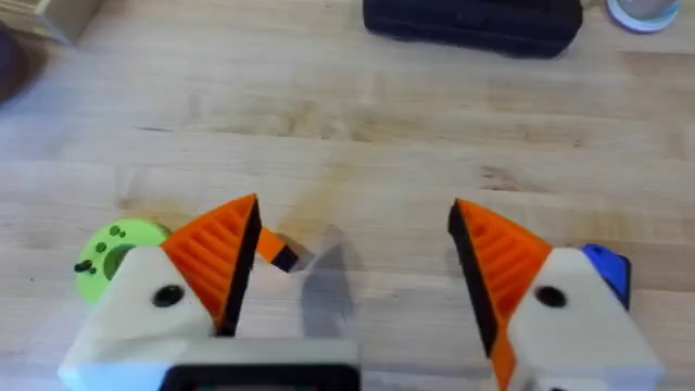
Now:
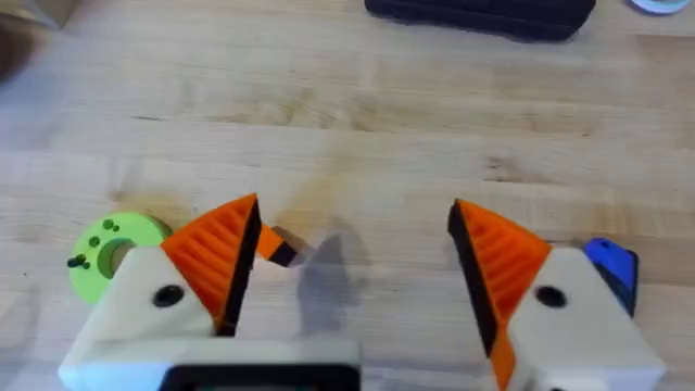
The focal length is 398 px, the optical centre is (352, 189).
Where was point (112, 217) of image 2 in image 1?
[118, 224]
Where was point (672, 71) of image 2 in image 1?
[659, 85]
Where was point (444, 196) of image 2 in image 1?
[441, 203]
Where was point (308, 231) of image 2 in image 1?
[309, 238]
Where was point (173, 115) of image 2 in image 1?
[179, 126]
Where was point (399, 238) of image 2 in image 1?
[398, 245]
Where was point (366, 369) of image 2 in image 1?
[366, 373]
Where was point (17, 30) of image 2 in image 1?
[32, 47]
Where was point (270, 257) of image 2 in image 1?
[272, 261]
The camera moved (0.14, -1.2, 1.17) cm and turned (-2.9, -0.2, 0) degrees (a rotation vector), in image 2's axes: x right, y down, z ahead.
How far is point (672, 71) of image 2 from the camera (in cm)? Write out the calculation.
Same point in image 1: (659, 85)
Lens distortion: small
Without the rotation = (659, 85) rotated by (2.9, 0.2, 0) degrees = (666, 63)
Disparity in y = 63 - 71 = -8 px, too small to triangulate
Depth: about 43.6 cm
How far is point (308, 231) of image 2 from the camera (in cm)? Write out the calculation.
Same point in image 1: (309, 238)
Lens distortion: small
Without the rotation = (309, 238) rotated by (2.9, 0.2, 0) degrees = (311, 218)
Disparity in y = 218 - 231 = -13 px
Pixels from centre = 218 - 189 = 29 px
Depth = (focal length * move down - pixels from centre * move ahead) / disparity = (398 * (-1.2) - 29 * 1.17) / (-13) = (-477.6 - 33.93) / (-13) = -511.53 / (-13) = 39.3 cm
